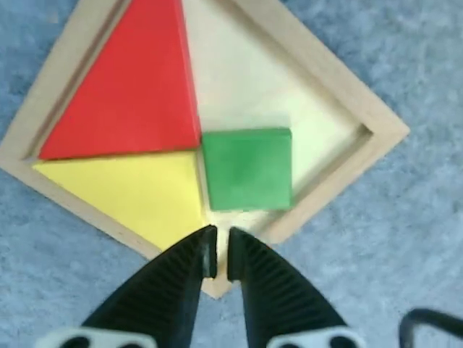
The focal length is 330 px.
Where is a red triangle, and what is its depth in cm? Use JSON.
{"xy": [131, 101], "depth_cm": 12.2}
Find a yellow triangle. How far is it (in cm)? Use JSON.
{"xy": [131, 196], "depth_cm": 14.1}
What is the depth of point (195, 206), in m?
0.14
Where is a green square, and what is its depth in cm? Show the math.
Position in the image: (247, 169)
Endpoints: (205, 170), (291, 168)
Size in pixels = √((291 − 205)² + (170 − 168)²) = 86 px
Physical size ≈ 3.5 cm
Distance from the camera = focal length × physical size ÷ size in pixels = 330 × 3.5 ÷ 86 = 13.4 cm
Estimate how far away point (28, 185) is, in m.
0.14
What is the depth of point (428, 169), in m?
0.14
